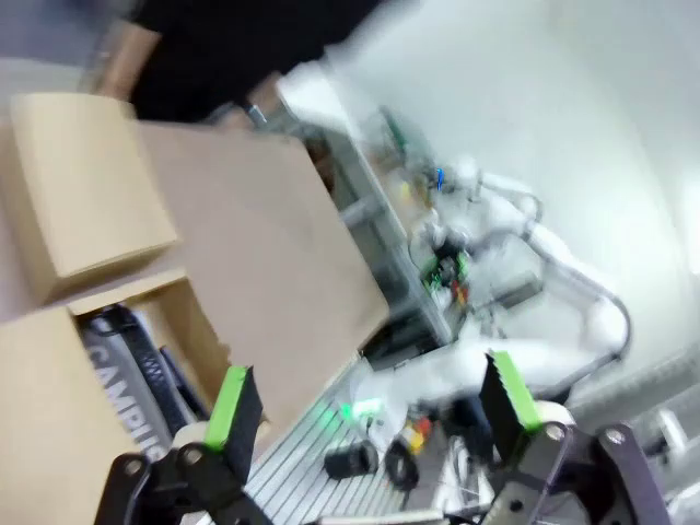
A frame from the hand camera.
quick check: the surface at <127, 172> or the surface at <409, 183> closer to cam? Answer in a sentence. When the surface at <127, 172> and the surface at <409, 183> are compared by distance to the camera, the closer is the surface at <127, 172>.
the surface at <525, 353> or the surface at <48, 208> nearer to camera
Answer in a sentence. When the surface at <525, 353> and the surface at <48, 208> are compared by distance to the camera, the closer is the surface at <48, 208>.
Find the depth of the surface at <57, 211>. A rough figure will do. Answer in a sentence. In camera coordinates, the surface at <57, 211> has a depth of 337 mm.
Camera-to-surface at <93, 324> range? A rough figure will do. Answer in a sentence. The surface at <93, 324> has a depth from the camera of 351 mm.
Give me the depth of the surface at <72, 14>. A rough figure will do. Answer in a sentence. From the viewpoint of this photo, the surface at <72, 14> is 1363 mm away.
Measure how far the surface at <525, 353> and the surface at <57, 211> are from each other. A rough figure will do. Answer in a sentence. The straight-line distance between the surface at <525, 353> and the surface at <57, 211> is 881 mm.
